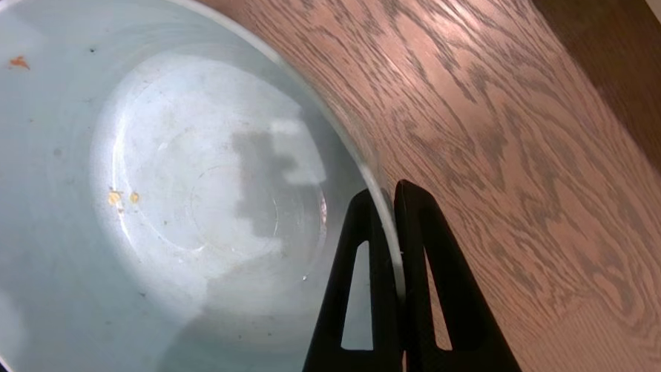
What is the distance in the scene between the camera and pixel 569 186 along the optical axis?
1.941 ft

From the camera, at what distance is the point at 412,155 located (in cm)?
59.4

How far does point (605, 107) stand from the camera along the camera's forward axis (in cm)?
56.3

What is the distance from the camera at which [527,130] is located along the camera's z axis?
577mm

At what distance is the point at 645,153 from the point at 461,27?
27.5 cm

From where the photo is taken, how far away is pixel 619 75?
1.807 ft

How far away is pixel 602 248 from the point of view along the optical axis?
61.1 centimetres

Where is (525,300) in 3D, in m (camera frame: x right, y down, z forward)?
(0.268, 0.158, 0.641)

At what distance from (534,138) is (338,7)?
27.9 cm

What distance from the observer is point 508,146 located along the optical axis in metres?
0.584

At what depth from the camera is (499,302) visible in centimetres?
64.5

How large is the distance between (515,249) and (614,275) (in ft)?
0.473

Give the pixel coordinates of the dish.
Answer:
(120, 223)

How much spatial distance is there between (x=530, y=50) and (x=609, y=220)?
0.795ft

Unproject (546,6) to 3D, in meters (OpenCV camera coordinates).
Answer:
(0.240, -0.199, 0.538)
